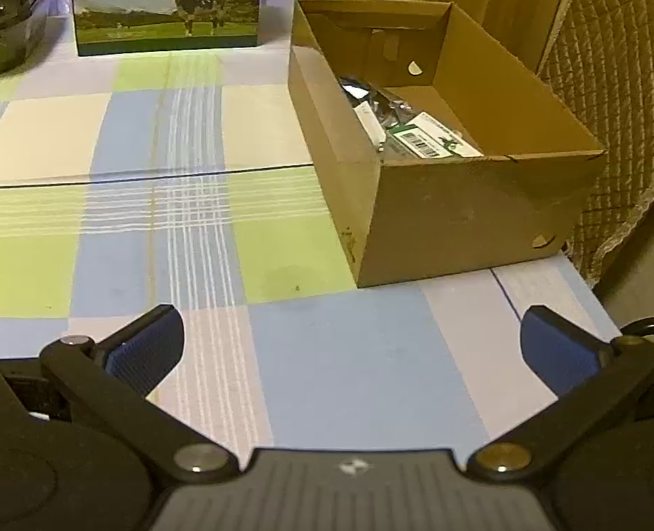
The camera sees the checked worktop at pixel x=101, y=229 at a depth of 44.3cm.
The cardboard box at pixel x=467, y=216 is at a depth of 39.3cm.
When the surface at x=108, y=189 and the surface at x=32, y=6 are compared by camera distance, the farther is the surface at x=32, y=6.
